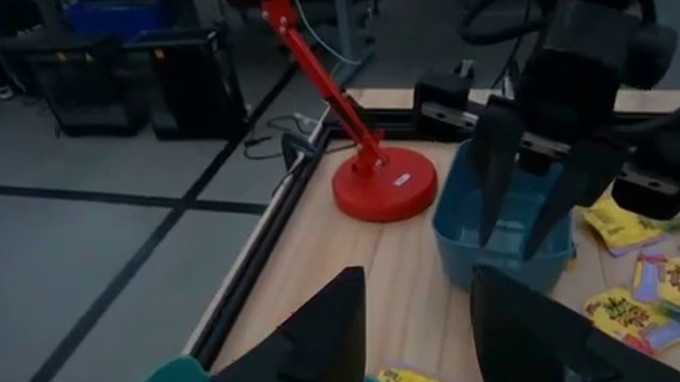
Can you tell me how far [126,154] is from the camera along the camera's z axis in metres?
2.585

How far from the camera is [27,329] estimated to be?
1693 mm

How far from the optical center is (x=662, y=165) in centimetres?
27.0

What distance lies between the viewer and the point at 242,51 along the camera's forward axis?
3.570 m

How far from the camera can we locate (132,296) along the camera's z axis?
68.56 inches

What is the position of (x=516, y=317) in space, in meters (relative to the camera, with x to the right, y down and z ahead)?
(0.029, 0.021, 0.076)

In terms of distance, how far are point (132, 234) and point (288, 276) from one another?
1.670m

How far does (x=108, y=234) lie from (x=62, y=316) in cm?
42.7

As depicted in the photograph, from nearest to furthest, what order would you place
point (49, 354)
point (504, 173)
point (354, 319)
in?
point (354, 319), point (504, 173), point (49, 354)

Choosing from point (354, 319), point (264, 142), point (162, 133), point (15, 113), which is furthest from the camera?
point (15, 113)

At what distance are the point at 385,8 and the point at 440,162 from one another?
3517 millimetres

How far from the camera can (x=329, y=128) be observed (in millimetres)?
803

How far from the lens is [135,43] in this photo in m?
2.376

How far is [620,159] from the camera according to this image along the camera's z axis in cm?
26.9

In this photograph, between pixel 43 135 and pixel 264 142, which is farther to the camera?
pixel 43 135

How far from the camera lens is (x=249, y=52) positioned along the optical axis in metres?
3.523

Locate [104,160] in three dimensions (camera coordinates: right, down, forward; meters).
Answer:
(-1.224, -0.157, 2.572)

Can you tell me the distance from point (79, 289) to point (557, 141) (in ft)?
6.276

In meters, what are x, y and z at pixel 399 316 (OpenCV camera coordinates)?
(0.063, 0.132, 0.500)

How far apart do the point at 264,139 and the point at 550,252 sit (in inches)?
84.55

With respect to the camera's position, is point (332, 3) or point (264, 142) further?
point (332, 3)

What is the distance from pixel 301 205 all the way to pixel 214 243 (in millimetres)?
1318

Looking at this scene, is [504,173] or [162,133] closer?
[504,173]
